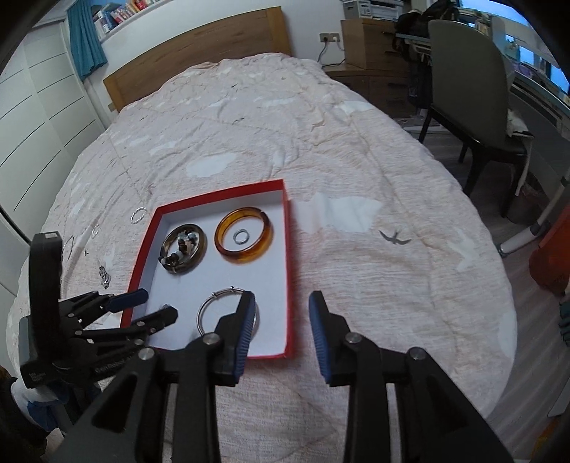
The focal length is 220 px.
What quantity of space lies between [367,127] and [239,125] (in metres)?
0.313

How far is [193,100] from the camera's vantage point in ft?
2.673

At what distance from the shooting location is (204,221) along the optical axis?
305mm

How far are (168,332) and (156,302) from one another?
4.8 cm

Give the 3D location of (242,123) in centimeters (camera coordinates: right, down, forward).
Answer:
(-10.2, -30.0, 50.2)

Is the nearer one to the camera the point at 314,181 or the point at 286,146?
the point at 314,181

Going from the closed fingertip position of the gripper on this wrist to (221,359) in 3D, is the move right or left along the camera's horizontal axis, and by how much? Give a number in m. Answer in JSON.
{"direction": "left", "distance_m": 0.024}

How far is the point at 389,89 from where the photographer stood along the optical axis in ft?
3.909

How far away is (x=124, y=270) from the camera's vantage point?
281 mm

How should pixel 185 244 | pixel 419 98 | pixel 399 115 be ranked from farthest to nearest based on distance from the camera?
pixel 399 115 → pixel 419 98 → pixel 185 244

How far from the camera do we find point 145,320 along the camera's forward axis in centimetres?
16.0

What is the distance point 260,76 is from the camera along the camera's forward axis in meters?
0.810

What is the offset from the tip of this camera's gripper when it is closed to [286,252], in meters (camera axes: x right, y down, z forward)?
(0.003, -0.025, 0.081)

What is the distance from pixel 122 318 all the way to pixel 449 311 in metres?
0.359

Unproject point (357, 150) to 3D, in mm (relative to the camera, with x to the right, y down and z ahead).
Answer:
(119, -143, 313)

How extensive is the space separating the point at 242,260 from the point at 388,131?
0.334 m

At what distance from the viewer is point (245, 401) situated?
15.7cm

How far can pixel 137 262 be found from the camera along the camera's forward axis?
0.247 meters

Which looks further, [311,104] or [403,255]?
[311,104]

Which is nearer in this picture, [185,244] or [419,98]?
[185,244]

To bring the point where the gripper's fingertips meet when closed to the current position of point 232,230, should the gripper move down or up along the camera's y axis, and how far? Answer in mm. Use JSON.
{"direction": "up", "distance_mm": 50}

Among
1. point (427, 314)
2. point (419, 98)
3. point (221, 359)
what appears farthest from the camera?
point (419, 98)

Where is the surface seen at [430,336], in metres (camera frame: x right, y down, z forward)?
(0.137, 0.089, 0.153)

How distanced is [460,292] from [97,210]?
716 mm

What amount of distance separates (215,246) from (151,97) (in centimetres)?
150.0

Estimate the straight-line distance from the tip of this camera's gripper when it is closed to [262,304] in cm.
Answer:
9.6

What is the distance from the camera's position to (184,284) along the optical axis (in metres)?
0.253
